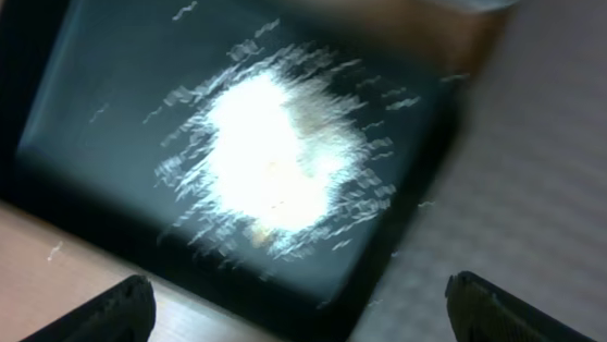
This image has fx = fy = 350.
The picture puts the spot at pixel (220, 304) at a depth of 22.1 cm.
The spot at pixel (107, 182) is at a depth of 24.7 cm.
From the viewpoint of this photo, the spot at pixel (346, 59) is 23.0 cm away.
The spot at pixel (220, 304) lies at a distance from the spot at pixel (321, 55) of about 17.2 cm.
